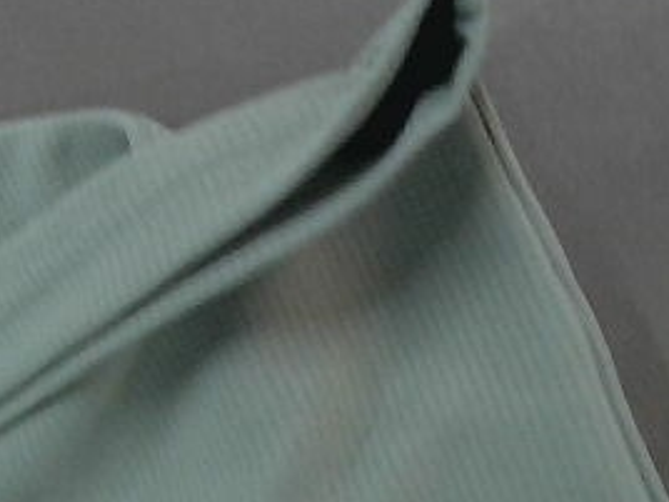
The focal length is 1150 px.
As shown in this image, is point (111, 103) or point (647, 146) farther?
point (111, 103)

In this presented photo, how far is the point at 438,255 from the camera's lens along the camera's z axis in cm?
22.6

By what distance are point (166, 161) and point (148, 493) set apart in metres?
0.067

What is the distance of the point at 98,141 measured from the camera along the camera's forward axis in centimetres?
24.0

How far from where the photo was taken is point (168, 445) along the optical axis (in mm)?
227

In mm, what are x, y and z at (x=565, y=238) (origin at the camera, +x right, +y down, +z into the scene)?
(44, -2, 221)

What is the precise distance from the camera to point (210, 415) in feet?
0.744

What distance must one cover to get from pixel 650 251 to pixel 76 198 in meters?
0.114

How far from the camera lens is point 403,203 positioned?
22.7cm

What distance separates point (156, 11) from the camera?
0.807 ft

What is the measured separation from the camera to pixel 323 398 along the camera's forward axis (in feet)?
0.736

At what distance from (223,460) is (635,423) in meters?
0.079

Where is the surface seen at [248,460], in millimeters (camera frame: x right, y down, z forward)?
(-17, 41, 224)

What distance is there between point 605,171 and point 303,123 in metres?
0.059

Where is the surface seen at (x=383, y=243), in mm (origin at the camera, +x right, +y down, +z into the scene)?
(10, -1, 228)

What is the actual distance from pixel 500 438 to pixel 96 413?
80 mm

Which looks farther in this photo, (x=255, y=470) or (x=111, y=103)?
(x=111, y=103)

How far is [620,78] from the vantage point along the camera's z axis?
222 mm

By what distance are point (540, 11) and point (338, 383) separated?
82 millimetres

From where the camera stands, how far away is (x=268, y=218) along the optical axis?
227 mm
